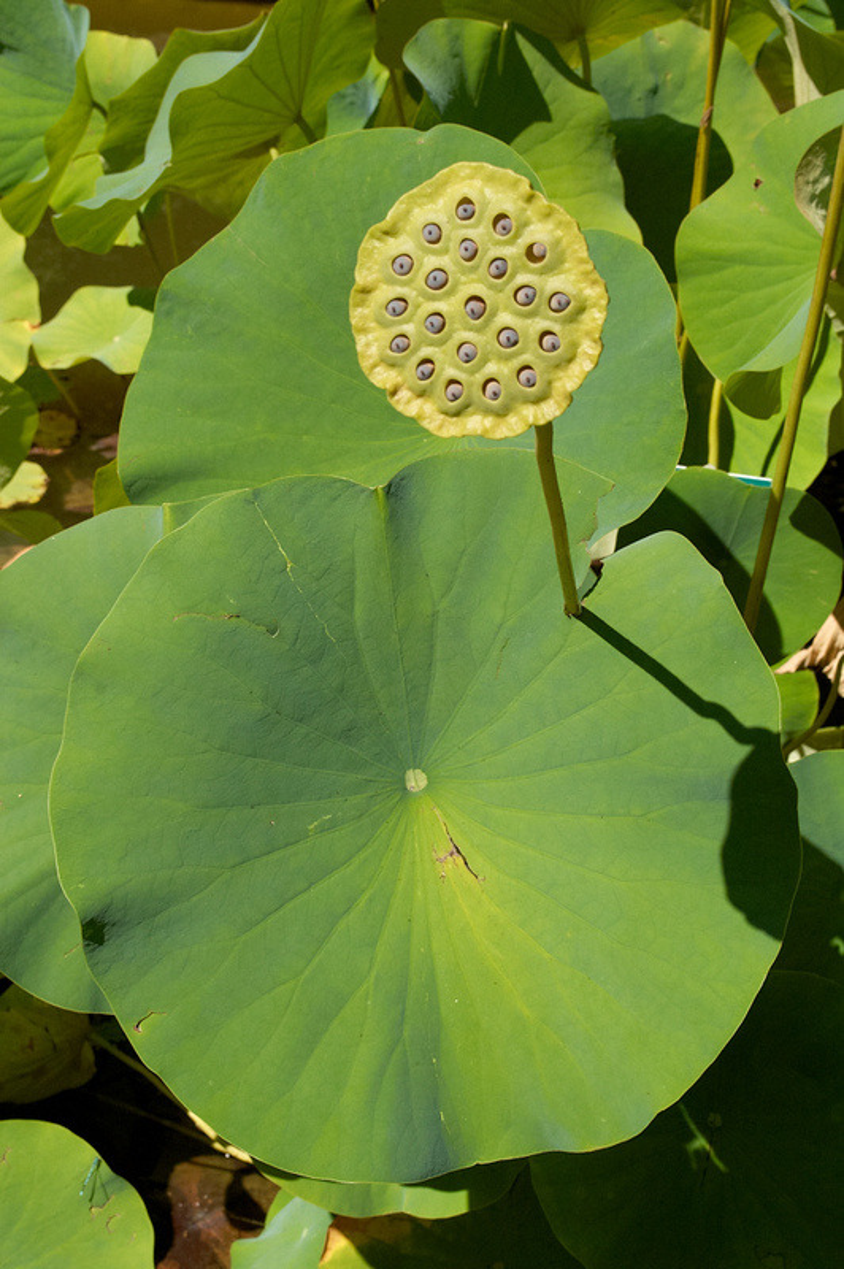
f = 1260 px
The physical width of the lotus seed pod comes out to 101 mm.
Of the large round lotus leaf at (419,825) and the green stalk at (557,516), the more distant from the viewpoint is the large round lotus leaf.
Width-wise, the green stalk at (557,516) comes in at 7 mm.
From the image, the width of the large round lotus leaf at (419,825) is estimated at 373 mm.
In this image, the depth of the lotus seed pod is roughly 457 mm.
